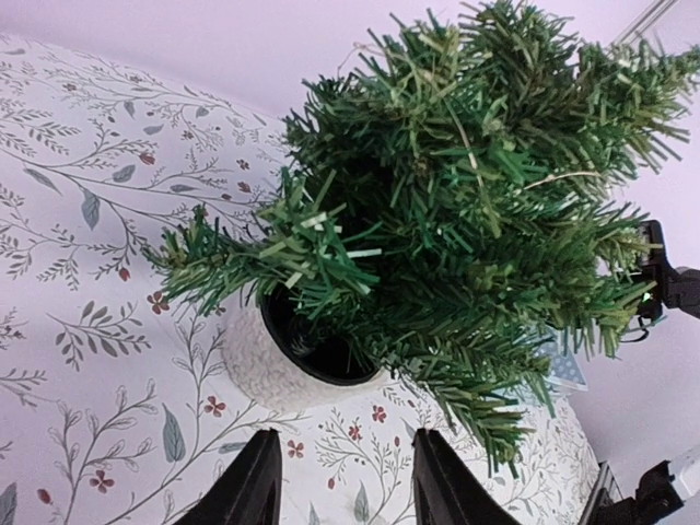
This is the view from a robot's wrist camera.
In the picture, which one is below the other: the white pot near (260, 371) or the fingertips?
the fingertips

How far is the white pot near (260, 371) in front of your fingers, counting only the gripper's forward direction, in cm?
10 cm

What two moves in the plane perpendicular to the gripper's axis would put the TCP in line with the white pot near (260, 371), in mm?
51 mm left and 62 mm down

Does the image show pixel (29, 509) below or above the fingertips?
below

